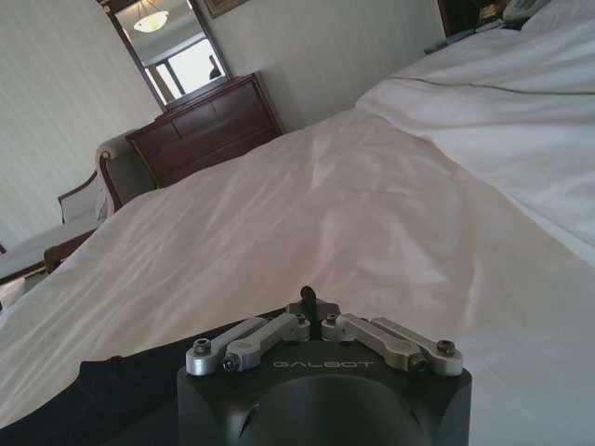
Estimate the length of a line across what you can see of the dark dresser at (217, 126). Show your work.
Physical size: about 107.2 cm
Endpoints: (145, 163), (267, 102)
Size in the image = sqrt((267 - 145)^2 + (163 - 102)^2) = 136 px
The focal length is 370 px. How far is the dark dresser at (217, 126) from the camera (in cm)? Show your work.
Depth = focal length * physical size / size in the image = 370 * 107.2 / 136 = 291.6 cm
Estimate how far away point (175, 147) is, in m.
2.815
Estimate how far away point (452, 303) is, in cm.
35.1
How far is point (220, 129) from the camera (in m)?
2.757
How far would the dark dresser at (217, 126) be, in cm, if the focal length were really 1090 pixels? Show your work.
Depth = focal length * physical size / size in the image = 1090 * 107.2 / 136 = 859.2 cm
